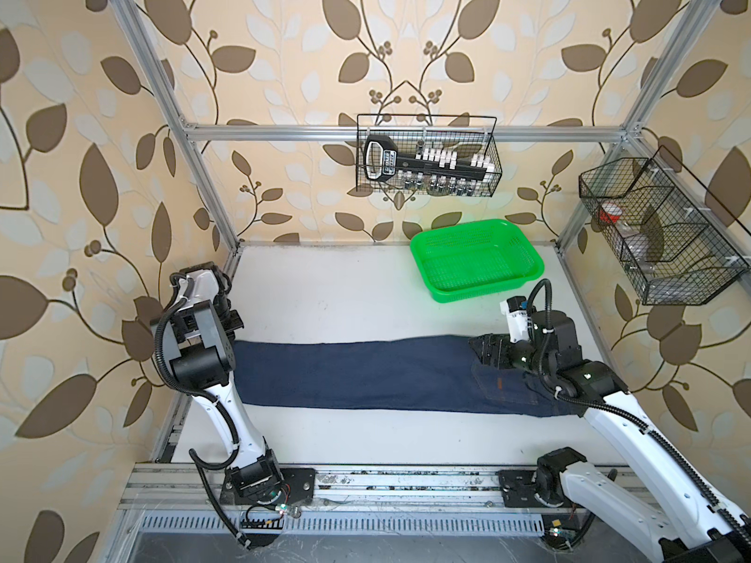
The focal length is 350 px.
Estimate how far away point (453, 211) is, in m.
1.165
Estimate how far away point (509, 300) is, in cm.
71.3
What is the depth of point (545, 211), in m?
1.158
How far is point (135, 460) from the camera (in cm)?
78.9
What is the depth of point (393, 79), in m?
0.848
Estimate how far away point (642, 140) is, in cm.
89.2
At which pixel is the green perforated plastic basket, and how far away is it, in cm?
(458, 261), 117.4 cm
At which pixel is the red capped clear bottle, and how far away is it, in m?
(610, 213), 0.823 m
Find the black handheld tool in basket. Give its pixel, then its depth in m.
(382, 161), 0.867 m
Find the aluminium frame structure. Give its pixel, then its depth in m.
(187, 134), 0.932 m
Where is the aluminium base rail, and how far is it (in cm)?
(168, 499), 74.1 cm
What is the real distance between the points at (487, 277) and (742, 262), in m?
0.589
